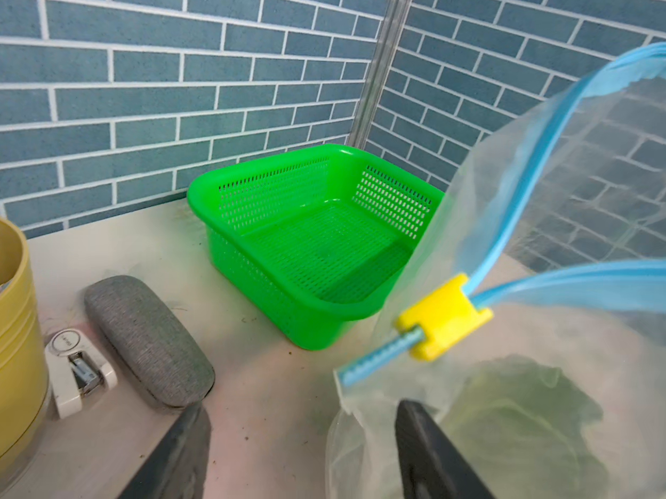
Question: Depth to the grey case at (147, 341), please.
Answer: ~31.4 cm

Question: Looking at the image, how far left or right of the fingertips is the grey case at (147, 341)?
Answer: 13.5 cm left

Question: fingers to the white stapler at (76, 362) how far
Answer: ~28.7 cm

